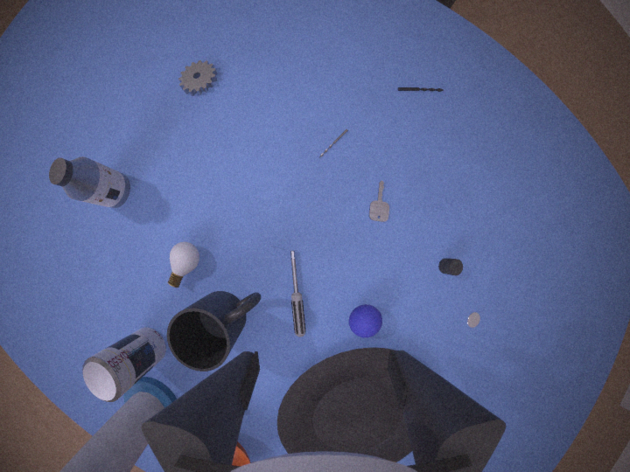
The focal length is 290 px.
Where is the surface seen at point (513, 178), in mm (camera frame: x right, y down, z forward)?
(332, -96, 397)

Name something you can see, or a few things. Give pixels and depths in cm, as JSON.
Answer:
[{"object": "key", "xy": [379, 207], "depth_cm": 37.2}, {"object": "mug", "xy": [204, 334], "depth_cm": 33.2}, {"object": "cylinder", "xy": [451, 267], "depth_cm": 34.9}, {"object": "ball", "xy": [365, 321], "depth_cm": 32.7}, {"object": "bulb", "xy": [182, 261], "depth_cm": 31.5}, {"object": "can", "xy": [123, 364], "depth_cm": 23.6}]

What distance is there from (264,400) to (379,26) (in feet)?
2.005

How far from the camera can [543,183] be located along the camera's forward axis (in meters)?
0.404

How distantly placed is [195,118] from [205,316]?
273 millimetres

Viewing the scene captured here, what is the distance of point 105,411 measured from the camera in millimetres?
329

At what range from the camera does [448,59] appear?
1.295ft

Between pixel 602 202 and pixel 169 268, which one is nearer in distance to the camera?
pixel 169 268

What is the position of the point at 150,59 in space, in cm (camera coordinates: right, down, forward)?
(-26.7, -28.7, 35.3)

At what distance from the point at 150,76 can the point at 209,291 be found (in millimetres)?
347

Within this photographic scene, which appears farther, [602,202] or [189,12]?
[602,202]

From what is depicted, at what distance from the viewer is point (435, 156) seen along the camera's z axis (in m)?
0.385

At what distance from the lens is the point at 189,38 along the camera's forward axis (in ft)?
1.180

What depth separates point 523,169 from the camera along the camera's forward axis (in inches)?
15.75

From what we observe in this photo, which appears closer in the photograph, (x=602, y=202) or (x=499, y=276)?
(x=499, y=276)

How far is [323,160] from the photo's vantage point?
37.1 cm

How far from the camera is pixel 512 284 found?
0.391 metres

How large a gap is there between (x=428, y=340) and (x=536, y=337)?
0.246 metres
